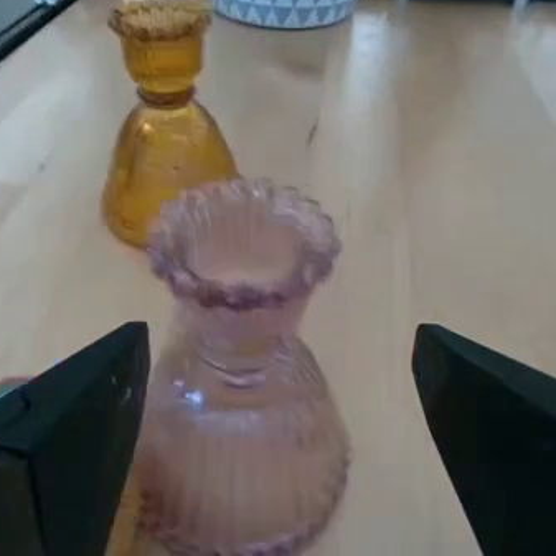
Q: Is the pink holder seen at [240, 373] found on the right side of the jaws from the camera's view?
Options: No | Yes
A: No
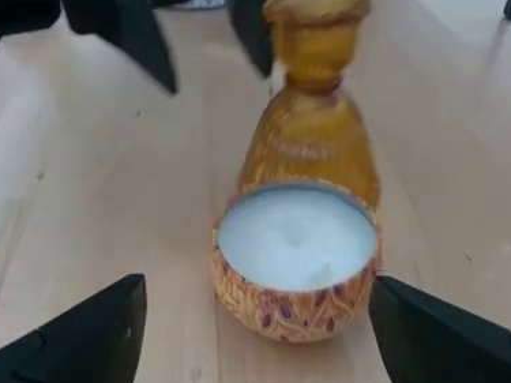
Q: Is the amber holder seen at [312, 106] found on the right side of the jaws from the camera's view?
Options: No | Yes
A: Yes
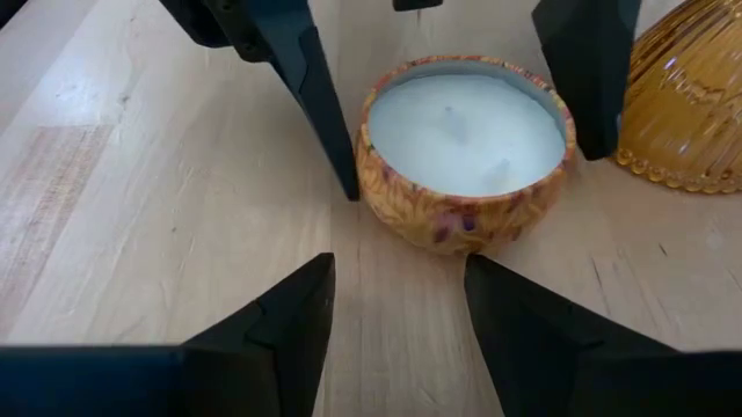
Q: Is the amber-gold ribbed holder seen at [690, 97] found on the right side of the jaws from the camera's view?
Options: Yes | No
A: Yes
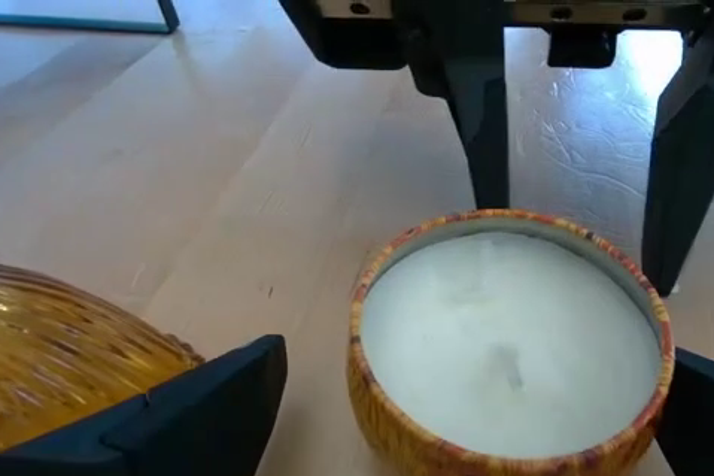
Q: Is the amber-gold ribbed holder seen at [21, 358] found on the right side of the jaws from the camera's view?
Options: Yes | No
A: No
